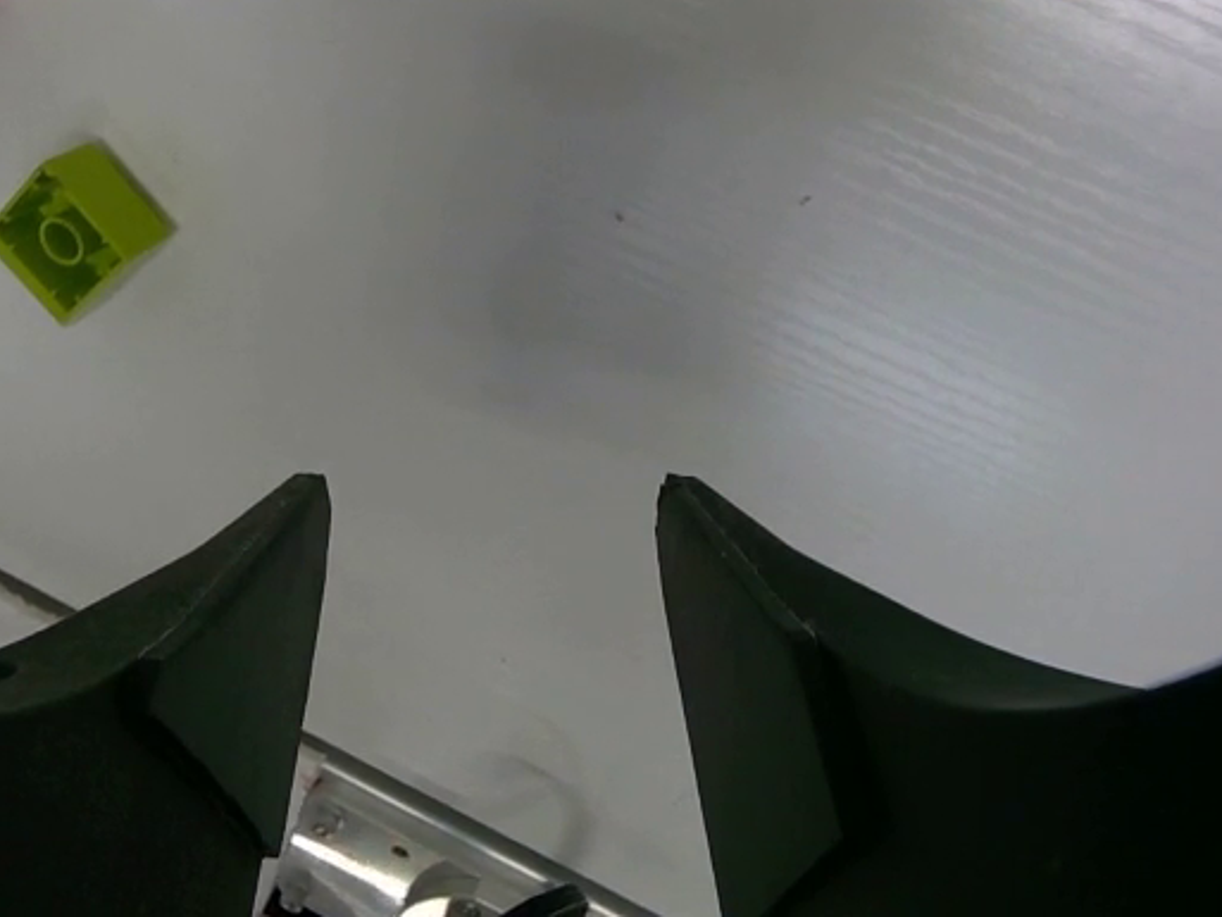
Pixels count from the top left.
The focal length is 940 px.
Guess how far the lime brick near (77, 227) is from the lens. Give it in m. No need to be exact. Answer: Approximately 0.24 m
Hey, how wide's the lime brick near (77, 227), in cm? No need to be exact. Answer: Approximately 4 cm
